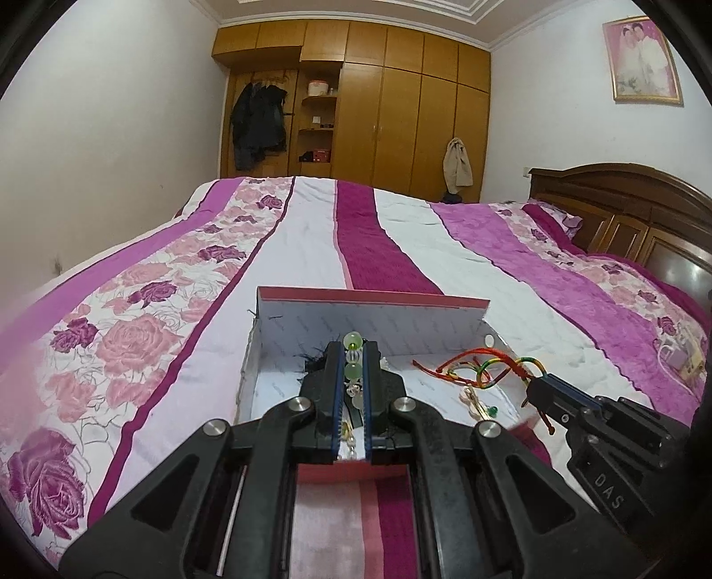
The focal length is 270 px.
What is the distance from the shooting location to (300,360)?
295 mm

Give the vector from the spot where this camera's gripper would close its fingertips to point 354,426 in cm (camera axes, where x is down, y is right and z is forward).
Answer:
(8.9, 0.3, 8.4)

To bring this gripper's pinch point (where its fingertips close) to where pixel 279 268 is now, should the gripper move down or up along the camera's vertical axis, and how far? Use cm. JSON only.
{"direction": "up", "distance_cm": 6.6}

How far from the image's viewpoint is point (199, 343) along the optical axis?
0.938 ft

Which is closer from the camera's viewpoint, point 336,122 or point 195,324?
point 195,324

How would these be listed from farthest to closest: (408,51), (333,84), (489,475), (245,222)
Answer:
(333,84), (408,51), (245,222), (489,475)

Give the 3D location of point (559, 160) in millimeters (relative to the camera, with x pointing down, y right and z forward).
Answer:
(-905, 1521, 1413)

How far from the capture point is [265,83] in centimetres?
244.1

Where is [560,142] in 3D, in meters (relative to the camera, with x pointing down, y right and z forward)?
(-1.038, 1.536, 1.365)

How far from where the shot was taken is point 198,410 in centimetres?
20.3

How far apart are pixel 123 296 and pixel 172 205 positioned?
85.30 inches

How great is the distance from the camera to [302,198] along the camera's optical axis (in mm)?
1120

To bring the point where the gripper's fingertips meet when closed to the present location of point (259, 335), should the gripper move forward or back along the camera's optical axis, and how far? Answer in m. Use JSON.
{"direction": "forward", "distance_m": 0.147}

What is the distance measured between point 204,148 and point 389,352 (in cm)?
298.9

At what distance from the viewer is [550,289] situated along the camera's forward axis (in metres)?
0.585

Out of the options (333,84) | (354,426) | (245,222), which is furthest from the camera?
(333,84)

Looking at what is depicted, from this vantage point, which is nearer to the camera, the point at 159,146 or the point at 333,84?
the point at 159,146

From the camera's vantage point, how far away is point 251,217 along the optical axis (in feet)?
2.977

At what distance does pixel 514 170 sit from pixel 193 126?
9.969ft

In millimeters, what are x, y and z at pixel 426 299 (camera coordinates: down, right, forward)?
(17, 83, 294)

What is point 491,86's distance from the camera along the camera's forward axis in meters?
2.094

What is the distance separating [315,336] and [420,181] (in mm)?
2578

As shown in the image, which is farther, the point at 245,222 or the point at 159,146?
the point at 159,146

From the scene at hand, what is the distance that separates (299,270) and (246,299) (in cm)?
15.3

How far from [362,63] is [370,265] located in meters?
2.535

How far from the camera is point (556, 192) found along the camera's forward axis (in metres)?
1.409

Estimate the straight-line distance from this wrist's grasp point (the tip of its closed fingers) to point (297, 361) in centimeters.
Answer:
17.9
